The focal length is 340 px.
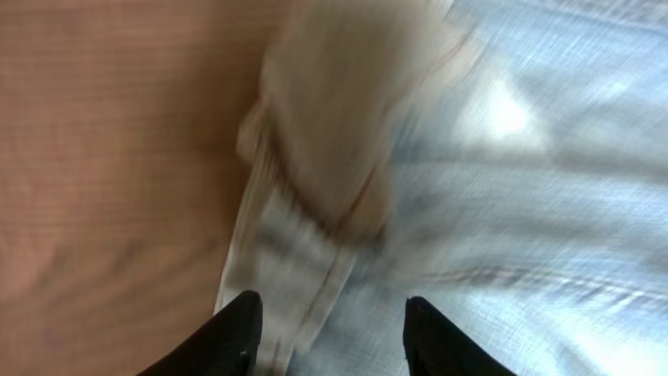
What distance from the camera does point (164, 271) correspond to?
145mm

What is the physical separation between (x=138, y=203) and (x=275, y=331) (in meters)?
0.080

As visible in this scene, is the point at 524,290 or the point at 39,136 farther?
the point at 524,290

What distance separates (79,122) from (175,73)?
42 mm

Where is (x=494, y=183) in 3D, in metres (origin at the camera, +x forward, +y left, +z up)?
(0.134, -0.063, 0.002)

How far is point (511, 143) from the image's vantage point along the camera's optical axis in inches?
5.08

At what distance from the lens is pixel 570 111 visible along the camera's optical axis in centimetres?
12.5

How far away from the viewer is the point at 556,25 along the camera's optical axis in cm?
11.7

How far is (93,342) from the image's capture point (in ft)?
0.511

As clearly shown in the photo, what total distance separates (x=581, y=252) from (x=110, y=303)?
0.679ft

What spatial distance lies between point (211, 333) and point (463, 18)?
122 millimetres

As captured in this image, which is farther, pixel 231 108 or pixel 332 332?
pixel 332 332

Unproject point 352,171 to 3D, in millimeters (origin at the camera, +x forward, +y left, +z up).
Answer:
(132, -7, 7)

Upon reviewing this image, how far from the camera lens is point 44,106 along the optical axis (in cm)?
12.4

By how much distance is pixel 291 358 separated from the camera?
15.7 cm

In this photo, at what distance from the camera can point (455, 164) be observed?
13.1 centimetres
